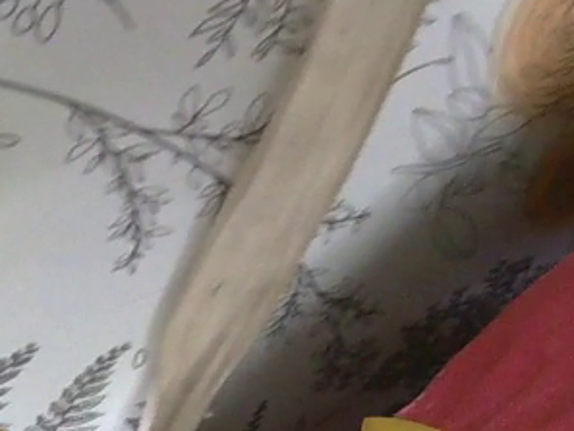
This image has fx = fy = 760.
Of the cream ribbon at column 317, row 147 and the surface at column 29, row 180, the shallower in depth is the surface at column 29, row 180.
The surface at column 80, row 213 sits 4.4in from the camera.
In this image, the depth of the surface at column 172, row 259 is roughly 5.1in.
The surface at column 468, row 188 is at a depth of 6.1in.
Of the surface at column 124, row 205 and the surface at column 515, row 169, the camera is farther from the surface at column 515, row 169.
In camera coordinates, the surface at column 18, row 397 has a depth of 5.2in.
